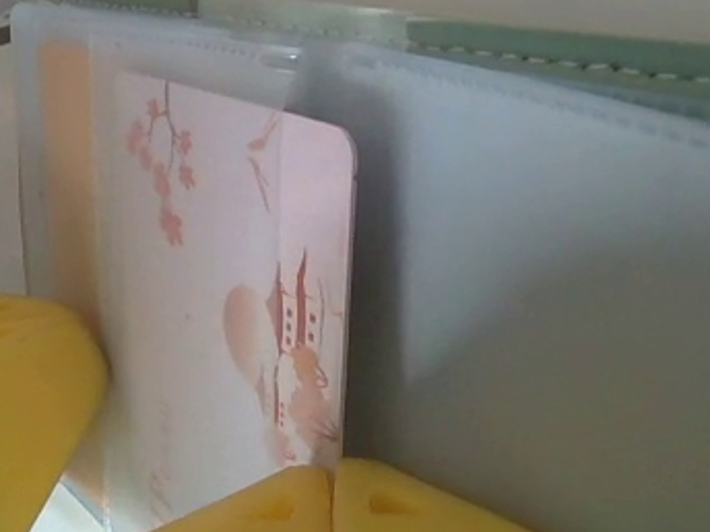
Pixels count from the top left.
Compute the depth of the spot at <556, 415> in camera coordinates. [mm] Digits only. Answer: 74
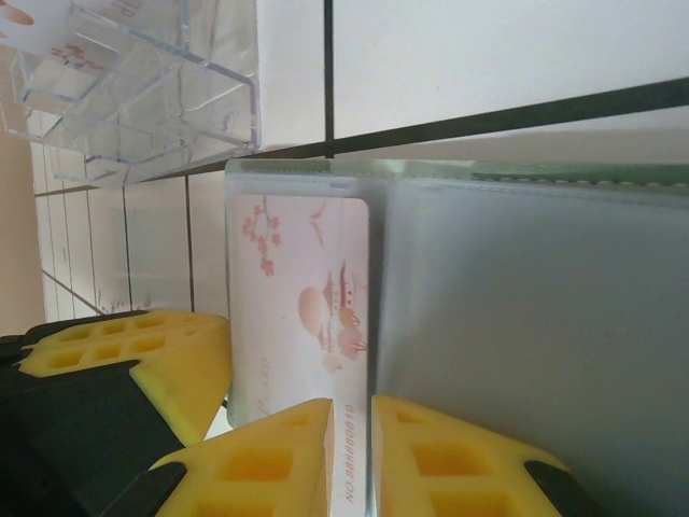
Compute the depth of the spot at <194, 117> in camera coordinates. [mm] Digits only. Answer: 179
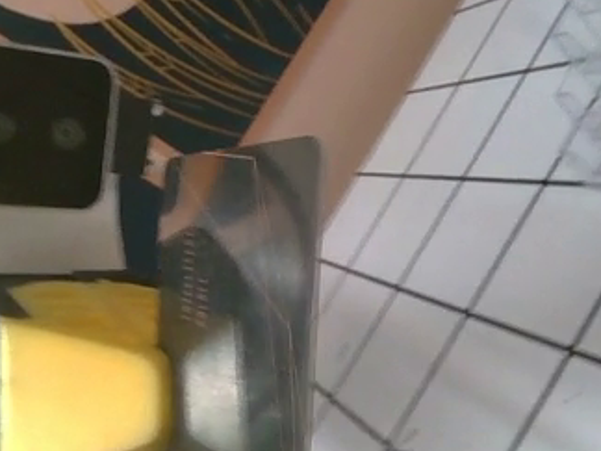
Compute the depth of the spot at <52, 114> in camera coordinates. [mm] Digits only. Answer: 191
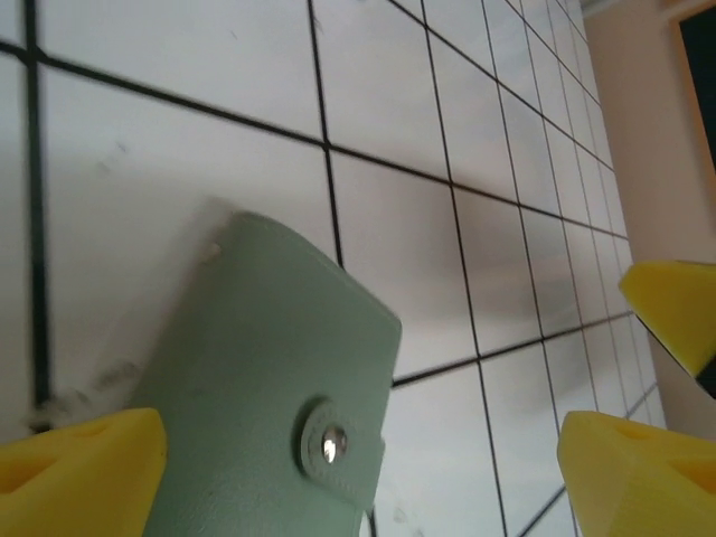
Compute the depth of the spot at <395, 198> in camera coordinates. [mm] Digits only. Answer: 210
